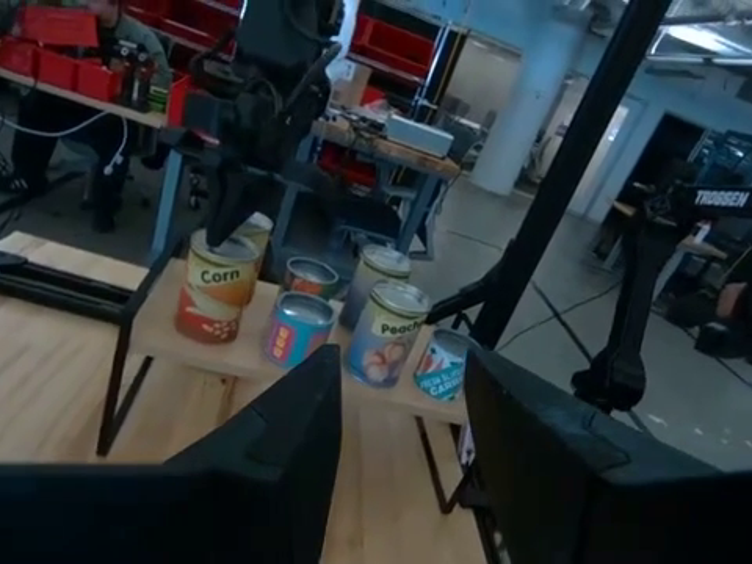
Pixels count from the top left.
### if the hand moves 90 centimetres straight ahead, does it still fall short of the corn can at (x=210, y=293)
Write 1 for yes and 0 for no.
0

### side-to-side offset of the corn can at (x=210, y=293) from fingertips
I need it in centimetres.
16.4 centimetres to the left

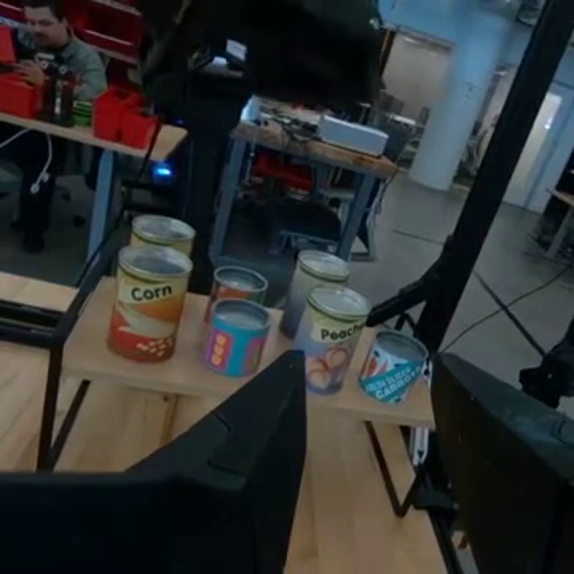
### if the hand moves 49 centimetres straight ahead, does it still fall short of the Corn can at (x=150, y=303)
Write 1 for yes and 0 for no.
0

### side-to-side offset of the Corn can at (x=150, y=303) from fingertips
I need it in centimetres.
18.0 centimetres to the left

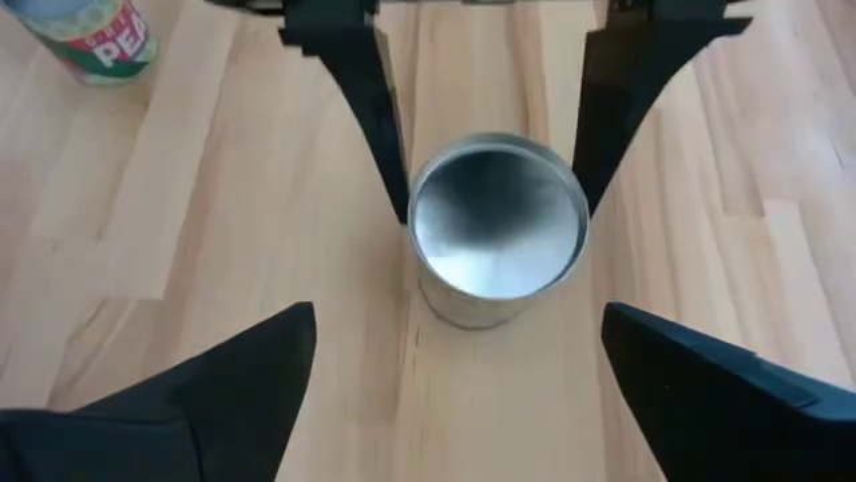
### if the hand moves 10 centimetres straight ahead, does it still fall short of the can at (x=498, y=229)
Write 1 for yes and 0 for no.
0

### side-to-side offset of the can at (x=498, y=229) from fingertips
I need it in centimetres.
1.7 centimetres to the right

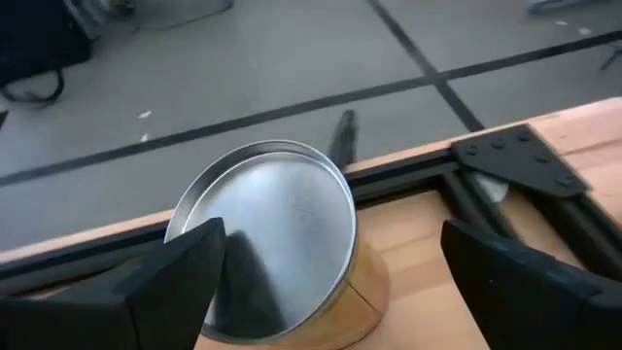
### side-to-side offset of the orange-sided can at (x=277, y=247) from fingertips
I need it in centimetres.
2.1 centimetres to the left

